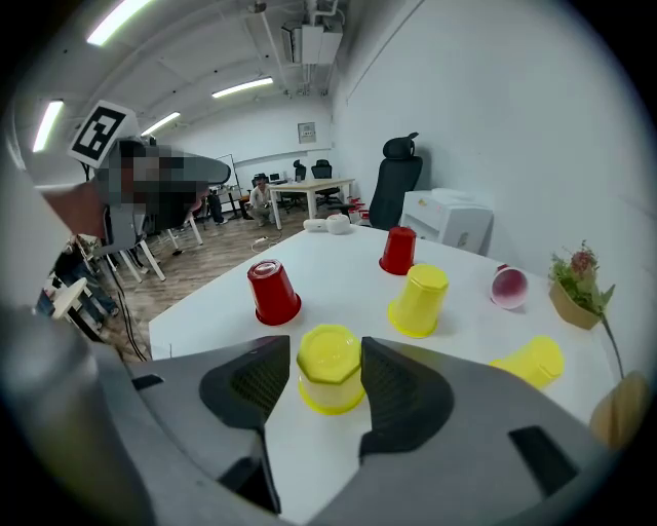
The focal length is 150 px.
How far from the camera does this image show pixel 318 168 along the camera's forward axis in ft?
11.39

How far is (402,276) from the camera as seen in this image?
0.28 meters

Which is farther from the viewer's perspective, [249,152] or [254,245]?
[249,152]

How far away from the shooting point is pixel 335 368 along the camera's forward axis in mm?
94

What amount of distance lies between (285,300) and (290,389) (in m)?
0.11

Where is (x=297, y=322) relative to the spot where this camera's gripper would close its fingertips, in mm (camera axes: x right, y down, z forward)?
(-38, 39, 110)

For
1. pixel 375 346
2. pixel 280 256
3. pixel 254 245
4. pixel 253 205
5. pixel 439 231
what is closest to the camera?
pixel 375 346

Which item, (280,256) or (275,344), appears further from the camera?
(280,256)

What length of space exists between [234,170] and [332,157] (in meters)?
2.86

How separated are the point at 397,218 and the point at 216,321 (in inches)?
38.81

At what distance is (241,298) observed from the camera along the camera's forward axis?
26.2 cm

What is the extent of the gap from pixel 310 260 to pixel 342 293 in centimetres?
12.5

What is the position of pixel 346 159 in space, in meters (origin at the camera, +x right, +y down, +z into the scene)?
(0.367, -1.945, 2.681)

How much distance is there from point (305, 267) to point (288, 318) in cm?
13.2

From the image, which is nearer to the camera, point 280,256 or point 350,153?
point 280,256

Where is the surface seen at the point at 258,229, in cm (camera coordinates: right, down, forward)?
(-134.9, -58.9, 282.7)

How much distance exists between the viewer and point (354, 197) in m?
2.54

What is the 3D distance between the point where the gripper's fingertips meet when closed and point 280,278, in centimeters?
10.7

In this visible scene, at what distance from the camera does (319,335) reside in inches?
4.66

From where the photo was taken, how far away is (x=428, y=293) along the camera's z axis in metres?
0.15

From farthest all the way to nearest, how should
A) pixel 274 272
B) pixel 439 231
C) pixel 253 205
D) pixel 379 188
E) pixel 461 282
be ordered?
1. pixel 253 205
2. pixel 379 188
3. pixel 439 231
4. pixel 461 282
5. pixel 274 272

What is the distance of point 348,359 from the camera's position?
0.11 meters

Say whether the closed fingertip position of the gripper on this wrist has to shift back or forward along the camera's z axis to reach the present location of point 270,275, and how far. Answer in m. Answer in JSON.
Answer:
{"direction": "forward", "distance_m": 0.077}

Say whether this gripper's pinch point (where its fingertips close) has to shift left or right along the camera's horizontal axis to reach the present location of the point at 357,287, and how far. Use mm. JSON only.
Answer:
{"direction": "right", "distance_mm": 60}

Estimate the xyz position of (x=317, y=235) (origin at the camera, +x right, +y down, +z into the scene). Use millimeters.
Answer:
(-30, -73, 462)

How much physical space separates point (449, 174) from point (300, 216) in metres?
2.99

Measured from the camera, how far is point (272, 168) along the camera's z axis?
3.96 meters
